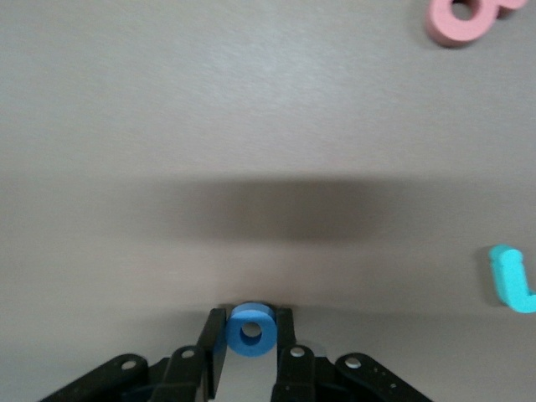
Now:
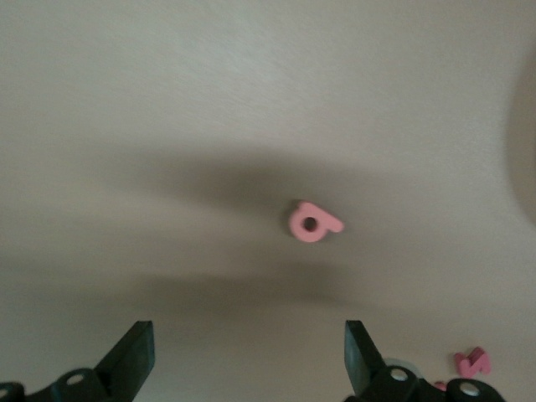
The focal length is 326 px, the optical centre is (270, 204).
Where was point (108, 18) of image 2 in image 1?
out of view
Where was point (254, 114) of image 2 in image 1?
out of view
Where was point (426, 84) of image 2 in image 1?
out of view
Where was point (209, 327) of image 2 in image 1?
[325, 236]
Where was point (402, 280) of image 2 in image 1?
out of view
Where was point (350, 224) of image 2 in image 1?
out of view
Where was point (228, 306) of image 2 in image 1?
[348, 196]
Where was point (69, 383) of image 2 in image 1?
on the gripper
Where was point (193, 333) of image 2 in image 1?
[301, 252]
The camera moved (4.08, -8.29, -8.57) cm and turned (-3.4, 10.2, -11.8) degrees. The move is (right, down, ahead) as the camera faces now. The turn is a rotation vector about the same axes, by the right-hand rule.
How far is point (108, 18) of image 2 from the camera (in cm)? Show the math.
In image 1: out of view, so can't triangulate
Depth by eye ≈ 18.5 cm
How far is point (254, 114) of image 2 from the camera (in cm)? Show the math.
In image 1: out of view, so can't triangulate
Depth by eye ≈ 20.4 cm
